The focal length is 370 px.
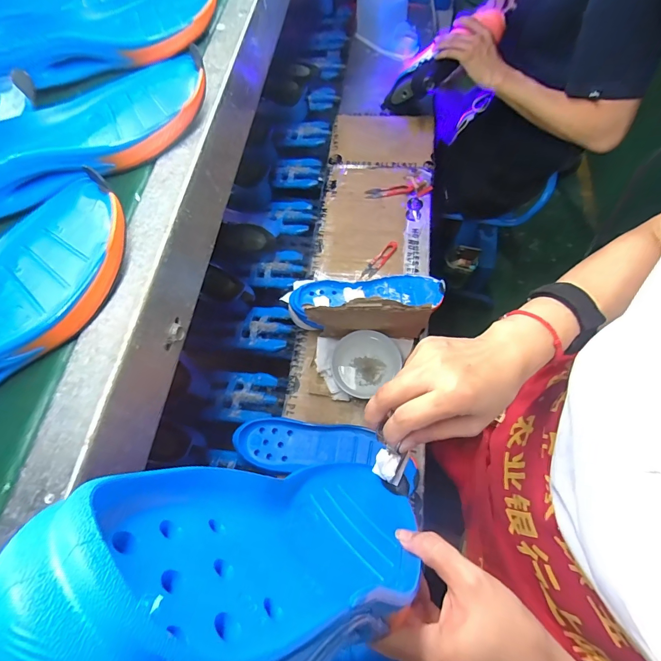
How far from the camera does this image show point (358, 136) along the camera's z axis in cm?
87.7

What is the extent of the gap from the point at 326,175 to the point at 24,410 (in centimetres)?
74.4

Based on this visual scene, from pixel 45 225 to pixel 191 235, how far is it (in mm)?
111

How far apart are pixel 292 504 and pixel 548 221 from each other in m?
1.715

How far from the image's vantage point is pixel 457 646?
0.206 meters

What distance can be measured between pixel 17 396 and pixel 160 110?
0.935ft

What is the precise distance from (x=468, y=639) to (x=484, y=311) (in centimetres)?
127.0

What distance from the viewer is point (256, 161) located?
825mm

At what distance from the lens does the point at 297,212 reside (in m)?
0.827

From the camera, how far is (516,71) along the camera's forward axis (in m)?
0.692

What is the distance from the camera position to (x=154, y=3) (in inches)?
17.47

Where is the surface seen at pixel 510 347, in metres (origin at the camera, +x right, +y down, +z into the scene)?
(0.144, 0.014, 0.287)

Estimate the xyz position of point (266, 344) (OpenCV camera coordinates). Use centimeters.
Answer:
(-12.2, 2.5, 71.2)

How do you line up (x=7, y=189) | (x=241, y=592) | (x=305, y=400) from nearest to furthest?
(x=241, y=592) < (x=7, y=189) < (x=305, y=400)

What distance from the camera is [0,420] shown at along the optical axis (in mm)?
263

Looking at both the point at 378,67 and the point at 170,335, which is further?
the point at 378,67

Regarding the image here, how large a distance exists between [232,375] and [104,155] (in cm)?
43.5

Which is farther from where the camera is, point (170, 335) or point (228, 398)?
point (228, 398)

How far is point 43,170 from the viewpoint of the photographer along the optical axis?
328 millimetres

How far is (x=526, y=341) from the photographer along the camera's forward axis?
0.290 metres

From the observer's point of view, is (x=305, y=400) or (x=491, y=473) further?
(x=305, y=400)

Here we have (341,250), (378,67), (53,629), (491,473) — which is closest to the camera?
(53,629)

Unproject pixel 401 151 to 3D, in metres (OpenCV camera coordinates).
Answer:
(0.170, -0.428, 0.861)
